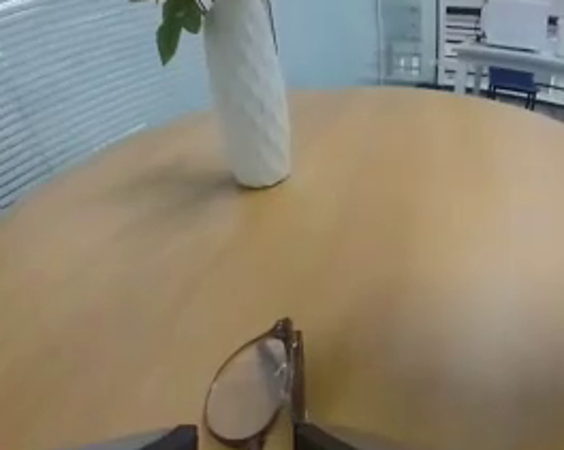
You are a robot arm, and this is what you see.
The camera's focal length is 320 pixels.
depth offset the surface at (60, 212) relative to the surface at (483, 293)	220 mm
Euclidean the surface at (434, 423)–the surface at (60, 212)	504 mm
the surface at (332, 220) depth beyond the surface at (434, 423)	161 mm
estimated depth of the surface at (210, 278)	245 mm
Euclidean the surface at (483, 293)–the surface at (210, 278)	196 mm
